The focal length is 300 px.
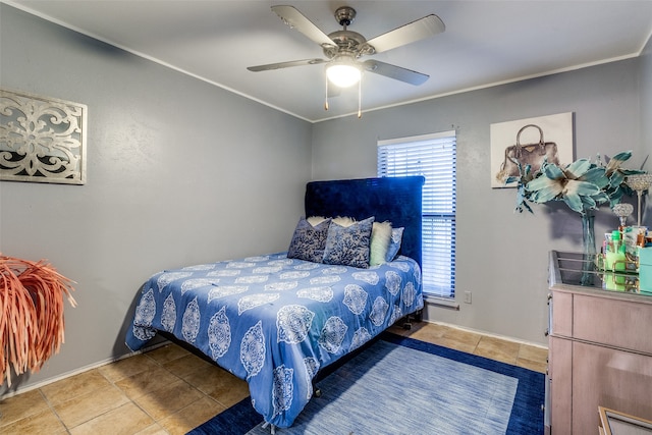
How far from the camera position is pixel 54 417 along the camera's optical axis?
177 centimetres

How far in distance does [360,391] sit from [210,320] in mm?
1097

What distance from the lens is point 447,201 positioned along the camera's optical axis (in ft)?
10.7

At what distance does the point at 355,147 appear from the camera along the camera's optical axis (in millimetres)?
3898

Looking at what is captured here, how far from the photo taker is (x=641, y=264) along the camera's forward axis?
1.19 metres

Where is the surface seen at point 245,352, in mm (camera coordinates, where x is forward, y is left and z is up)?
(1653, 441, -738)

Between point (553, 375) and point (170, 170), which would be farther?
point (170, 170)

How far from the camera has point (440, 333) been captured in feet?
9.97

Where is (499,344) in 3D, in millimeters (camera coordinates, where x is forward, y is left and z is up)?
(2787, -1594, -1169)

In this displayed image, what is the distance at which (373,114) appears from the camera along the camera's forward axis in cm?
374

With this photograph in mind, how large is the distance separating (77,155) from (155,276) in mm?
1043

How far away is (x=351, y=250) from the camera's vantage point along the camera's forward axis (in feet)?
9.42

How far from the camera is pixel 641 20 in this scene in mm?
1950

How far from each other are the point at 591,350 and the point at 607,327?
12cm

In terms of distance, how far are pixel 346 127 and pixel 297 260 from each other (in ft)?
6.23

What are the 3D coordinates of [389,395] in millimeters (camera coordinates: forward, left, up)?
(1992, -418, -1169)

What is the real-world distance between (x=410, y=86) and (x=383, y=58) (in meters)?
0.64

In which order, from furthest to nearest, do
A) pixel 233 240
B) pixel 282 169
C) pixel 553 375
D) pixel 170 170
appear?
1. pixel 282 169
2. pixel 233 240
3. pixel 170 170
4. pixel 553 375

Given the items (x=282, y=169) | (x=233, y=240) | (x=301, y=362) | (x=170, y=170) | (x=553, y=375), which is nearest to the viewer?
(x=553, y=375)

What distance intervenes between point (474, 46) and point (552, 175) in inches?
44.2

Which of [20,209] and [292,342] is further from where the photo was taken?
[20,209]

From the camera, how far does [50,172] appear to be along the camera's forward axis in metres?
2.07

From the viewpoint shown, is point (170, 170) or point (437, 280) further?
point (437, 280)
